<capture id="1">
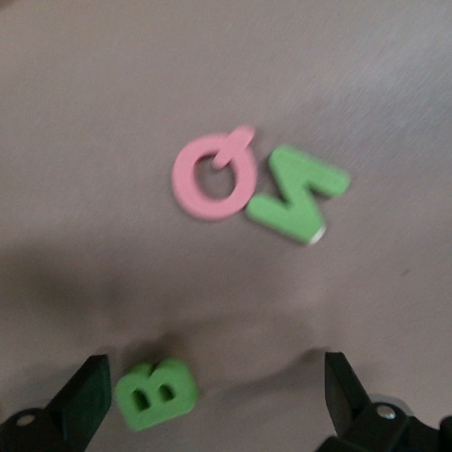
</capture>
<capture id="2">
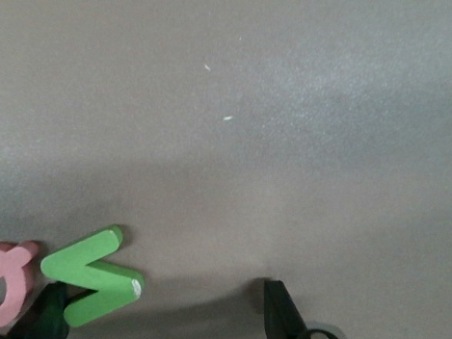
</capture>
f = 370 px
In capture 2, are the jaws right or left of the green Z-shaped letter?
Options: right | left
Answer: right
